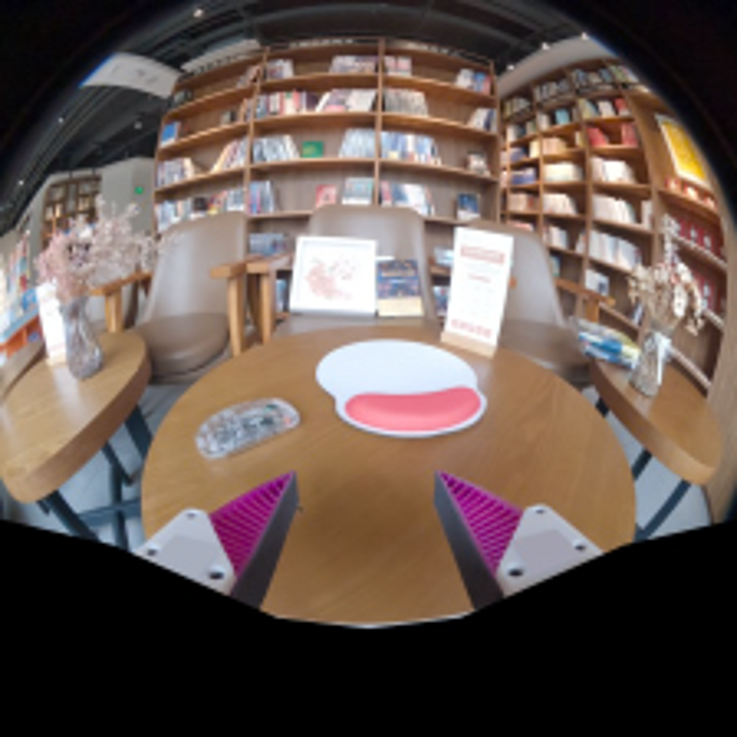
Is the point at column 162, row 222 less than 3000 mm out from the lens? Reply YES or NO.
=> YES
How far back from the lens is the point at column 333, row 590? (Unit: mm) A rough figure will do.
=> About 149 mm
In terms of distance to the camera, which is greater: the point at column 133, row 340 or the point at column 307, row 409?
=> The point at column 133, row 340
What is the depth value of the point at column 574, row 251? (Unit: mm) A rough figure will do.
=> About 2028 mm
I want to know how far the point at column 228, row 185 is from the camera. (Unit: mm) A rough figure will do.
=> About 1690 mm
How far away does the point at column 353, row 514 sit from the point where this was shot? (Unit: mm) A rough figure will do.
=> About 210 mm
